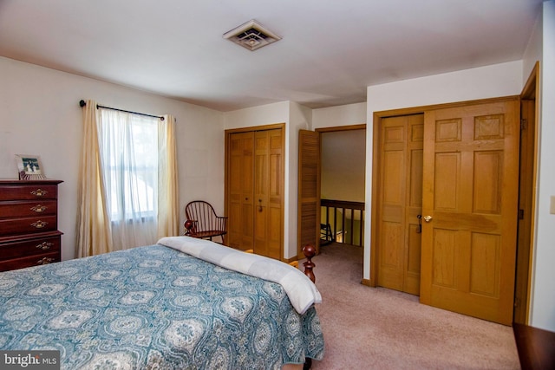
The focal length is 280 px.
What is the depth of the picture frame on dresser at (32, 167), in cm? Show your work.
Edge pixels: (17, 168), (43, 168)
Actual size ≈ 25.6 cm
Size in pixels = 43 − 17 = 26 px
Depth = focal length × actual size ÷ size in pixels = 280 × 25.6 ÷ 26 = 275.7 cm
